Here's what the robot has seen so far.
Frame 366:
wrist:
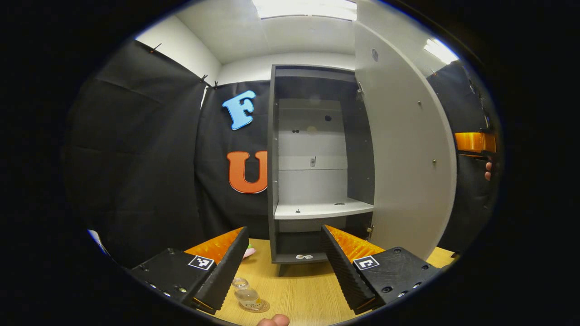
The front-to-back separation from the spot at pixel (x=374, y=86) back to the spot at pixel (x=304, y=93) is 10.6 inches.
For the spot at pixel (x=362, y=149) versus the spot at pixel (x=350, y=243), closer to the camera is the spot at pixel (x=350, y=243).
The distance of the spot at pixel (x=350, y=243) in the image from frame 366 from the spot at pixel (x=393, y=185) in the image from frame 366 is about 12.8 inches.
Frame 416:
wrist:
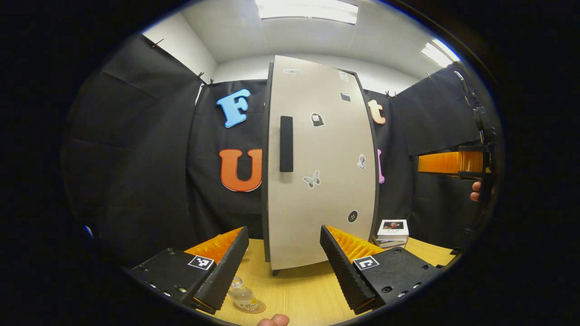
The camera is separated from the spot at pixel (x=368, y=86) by 47.7 inches.
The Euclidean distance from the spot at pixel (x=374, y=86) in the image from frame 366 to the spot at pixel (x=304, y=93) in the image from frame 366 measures 14.0 inches.
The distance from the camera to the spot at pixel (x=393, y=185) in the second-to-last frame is 12.7 inches.
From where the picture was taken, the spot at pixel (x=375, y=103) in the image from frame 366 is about 15.0 inches away.
